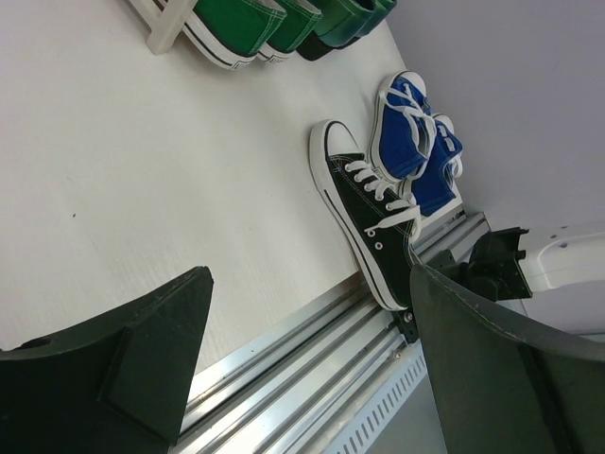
side shift to align with the blue sneaker at (402, 142) ... 128 mm to the right
lateral move to align with the black sneaker at (379, 221) ... 81 mm to the right
remaining TCP advance to the blue sneaker at (402, 142) ... 343 mm
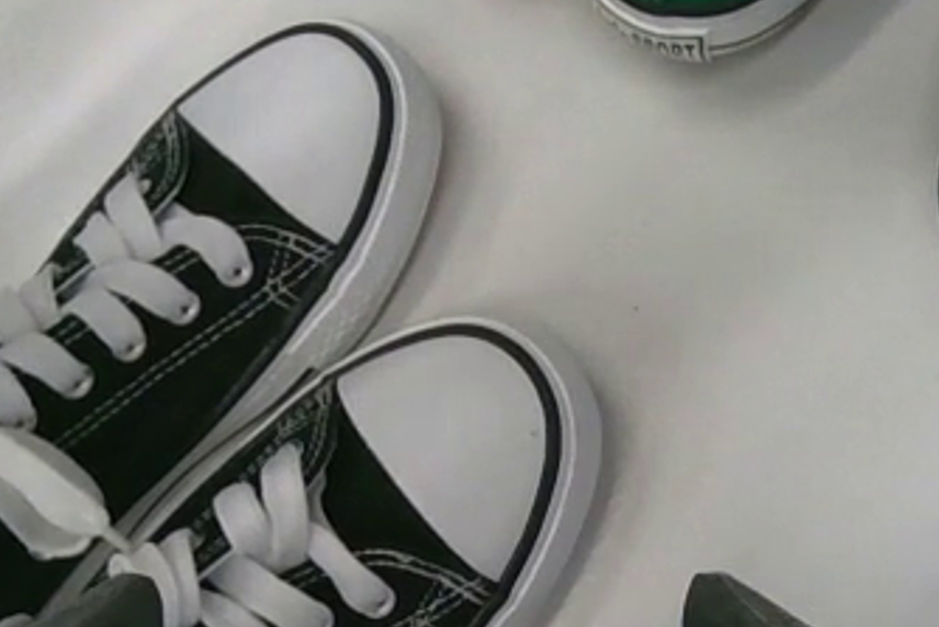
side shift to align with the black sneaker at (364, 558) ... 17 mm to the left
remaining TCP advance to the black sneaker at (364, 558) ... 78 mm
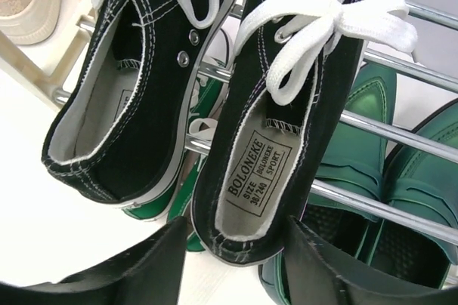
side shift to align with the shelf rod at (456, 237) ... 145 mm to the right
remaining TCP advance to the black sneaker at (115, 143) ... 16 mm
